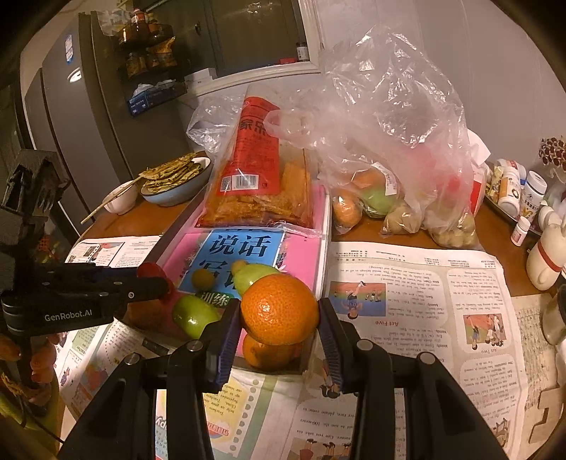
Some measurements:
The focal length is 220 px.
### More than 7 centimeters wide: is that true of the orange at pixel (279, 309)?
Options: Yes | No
No

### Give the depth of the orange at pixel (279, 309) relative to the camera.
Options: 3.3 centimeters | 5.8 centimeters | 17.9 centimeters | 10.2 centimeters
10.2 centimeters

